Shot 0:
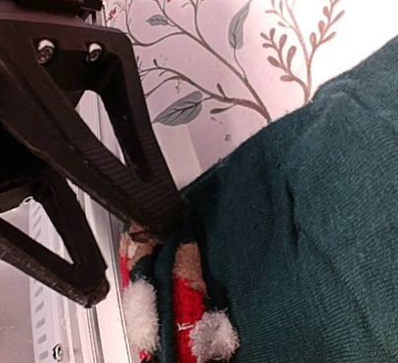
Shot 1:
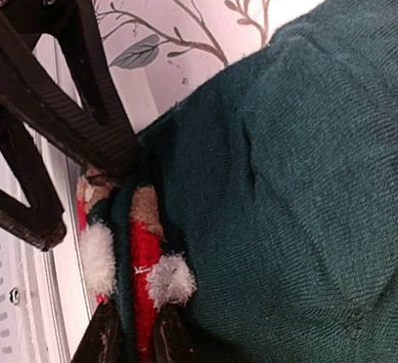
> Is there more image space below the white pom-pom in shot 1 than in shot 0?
Yes
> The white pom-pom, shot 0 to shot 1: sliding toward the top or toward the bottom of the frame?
Toward the top
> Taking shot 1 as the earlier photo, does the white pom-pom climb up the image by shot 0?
No
